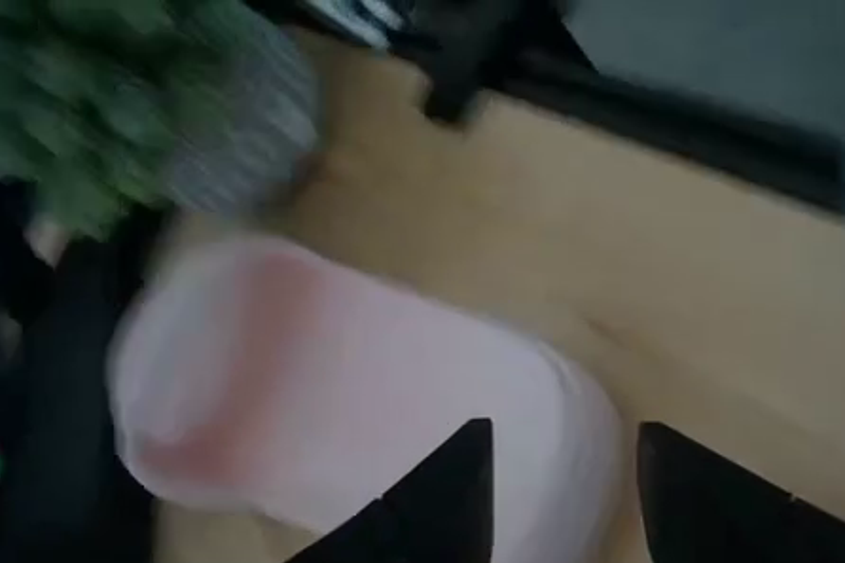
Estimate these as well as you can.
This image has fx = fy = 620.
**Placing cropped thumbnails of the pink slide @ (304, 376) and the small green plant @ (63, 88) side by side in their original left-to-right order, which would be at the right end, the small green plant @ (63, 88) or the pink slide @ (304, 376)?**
the pink slide

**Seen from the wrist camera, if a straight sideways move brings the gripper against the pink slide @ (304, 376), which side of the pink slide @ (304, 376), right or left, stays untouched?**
left

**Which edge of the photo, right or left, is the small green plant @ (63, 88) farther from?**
right

